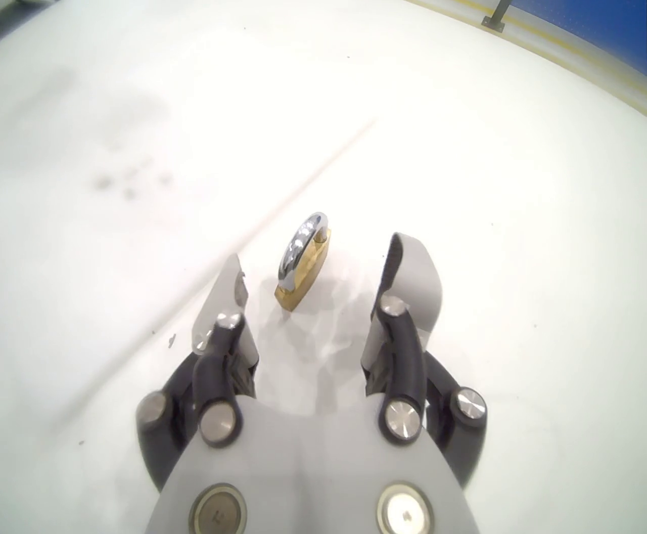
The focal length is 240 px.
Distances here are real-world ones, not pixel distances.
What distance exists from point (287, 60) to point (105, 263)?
0.236m

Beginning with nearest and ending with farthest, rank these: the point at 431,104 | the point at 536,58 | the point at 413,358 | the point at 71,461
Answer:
the point at 413,358, the point at 71,461, the point at 431,104, the point at 536,58

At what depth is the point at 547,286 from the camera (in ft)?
0.524

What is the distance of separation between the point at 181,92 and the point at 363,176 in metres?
0.179

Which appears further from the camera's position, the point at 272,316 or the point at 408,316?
the point at 272,316

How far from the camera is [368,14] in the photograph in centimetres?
26.5

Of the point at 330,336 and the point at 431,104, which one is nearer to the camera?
the point at 330,336

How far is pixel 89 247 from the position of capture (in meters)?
0.152

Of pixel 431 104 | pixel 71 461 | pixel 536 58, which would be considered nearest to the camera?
pixel 71 461

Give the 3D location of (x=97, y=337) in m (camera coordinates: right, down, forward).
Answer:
(-0.130, 0.046, 0.135)

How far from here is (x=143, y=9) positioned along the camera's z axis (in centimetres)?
25.9

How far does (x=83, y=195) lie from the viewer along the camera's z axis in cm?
16.5

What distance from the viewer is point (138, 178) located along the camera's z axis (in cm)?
17.2

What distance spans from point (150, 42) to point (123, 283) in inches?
10.46

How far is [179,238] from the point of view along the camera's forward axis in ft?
0.519

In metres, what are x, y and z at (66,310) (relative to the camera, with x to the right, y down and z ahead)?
(-0.154, 0.031, 0.138)

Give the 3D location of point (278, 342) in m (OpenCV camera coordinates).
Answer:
(-0.024, 0.048, 0.141)

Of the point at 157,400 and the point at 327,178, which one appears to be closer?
the point at 157,400

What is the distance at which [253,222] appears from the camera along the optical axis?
0.541 feet

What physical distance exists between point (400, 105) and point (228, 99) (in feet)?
0.498

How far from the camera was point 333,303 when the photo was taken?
0.150 metres

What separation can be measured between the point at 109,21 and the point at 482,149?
432 mm

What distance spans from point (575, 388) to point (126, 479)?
10.32 inches
